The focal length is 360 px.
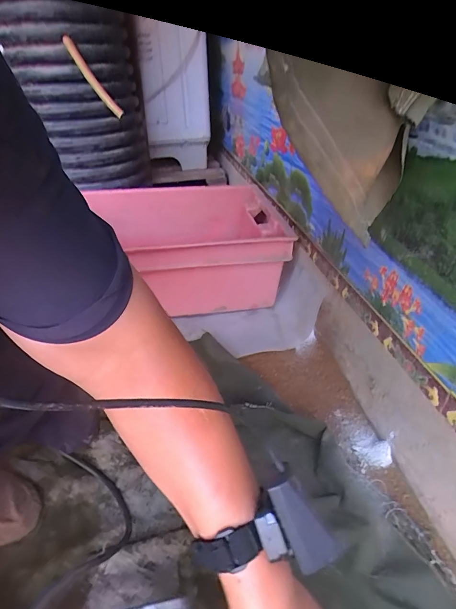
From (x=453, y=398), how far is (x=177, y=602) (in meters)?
0.34

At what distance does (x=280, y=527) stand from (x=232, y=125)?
1482 millimetres

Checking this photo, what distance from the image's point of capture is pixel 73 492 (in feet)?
1.77

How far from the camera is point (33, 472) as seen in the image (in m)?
0.56

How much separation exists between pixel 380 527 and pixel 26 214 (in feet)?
1.78

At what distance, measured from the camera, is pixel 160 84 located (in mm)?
1347

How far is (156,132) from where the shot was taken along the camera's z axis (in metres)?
1.48

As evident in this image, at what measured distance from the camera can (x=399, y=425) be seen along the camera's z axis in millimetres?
526

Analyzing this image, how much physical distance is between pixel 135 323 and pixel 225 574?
0.626 feet

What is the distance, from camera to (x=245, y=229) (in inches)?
39.72

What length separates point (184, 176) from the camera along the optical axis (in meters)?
1.56

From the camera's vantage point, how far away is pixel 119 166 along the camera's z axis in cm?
108.7

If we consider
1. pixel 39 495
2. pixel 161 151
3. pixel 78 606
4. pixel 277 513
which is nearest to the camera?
pixel 277 513

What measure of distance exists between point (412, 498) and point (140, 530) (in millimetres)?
374

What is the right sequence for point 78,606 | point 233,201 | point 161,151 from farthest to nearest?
point 161,151
point 233,201
point 78,606

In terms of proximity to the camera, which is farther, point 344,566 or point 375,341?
point 375,341

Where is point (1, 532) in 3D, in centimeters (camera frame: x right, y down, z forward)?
(-29.4, 29.6, 47.3)

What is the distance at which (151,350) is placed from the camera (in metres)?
0.28

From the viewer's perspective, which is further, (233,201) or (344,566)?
(233,201)

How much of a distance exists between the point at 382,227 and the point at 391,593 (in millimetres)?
445

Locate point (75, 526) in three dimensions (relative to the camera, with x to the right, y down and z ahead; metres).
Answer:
(-0.209, 0.304, 0.499)

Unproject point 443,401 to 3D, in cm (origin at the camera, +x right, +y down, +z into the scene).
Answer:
(25.1, 11.2, 42.4)
